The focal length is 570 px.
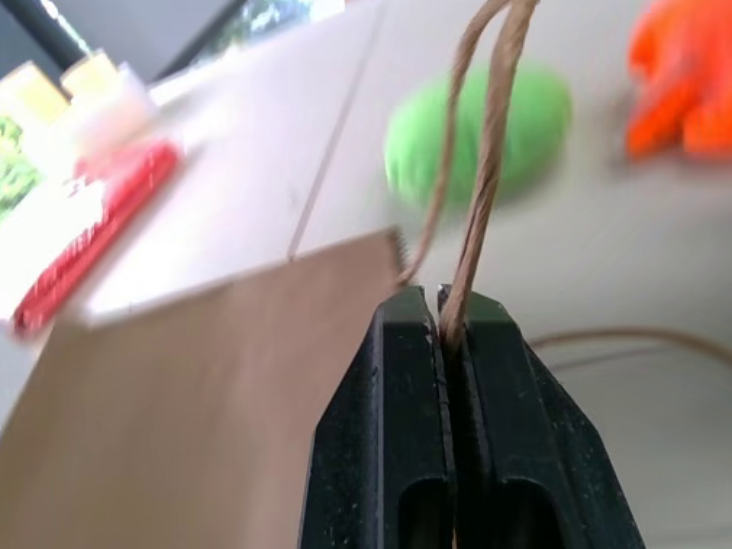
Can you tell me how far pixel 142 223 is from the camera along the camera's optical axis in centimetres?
47.6

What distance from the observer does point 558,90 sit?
0.266m

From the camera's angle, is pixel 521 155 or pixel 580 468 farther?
pixel 521 155

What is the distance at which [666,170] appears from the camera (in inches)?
9.35

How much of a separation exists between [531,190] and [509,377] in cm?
21.5

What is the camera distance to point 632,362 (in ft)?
0.614

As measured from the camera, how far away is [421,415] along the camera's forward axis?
0.063m

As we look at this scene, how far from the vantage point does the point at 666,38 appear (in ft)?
0.797

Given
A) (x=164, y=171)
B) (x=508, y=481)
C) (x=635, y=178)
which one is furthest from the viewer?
(x=164, y=171)

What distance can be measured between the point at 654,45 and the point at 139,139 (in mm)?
542

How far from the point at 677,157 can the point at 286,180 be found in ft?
0.815

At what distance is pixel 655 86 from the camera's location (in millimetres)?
242

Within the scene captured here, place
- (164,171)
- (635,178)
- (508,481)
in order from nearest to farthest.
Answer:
(508,481)
(635,178)
(164,171)

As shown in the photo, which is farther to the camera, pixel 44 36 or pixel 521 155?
pixel 44 36

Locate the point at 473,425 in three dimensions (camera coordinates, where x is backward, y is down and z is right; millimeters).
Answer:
(-63, 17, 12)

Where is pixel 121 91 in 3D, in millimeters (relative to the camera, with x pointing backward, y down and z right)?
(-610, -196, -263)

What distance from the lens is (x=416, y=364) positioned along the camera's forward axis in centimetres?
6.9

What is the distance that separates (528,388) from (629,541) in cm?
1.8

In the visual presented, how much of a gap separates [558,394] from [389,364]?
21 mm

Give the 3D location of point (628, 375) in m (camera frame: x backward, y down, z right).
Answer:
(-0.185, 0.033, 0.085)

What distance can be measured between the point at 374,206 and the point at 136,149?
1.035 ft

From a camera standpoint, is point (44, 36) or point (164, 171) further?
point (44, 36)

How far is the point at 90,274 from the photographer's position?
0.455 m
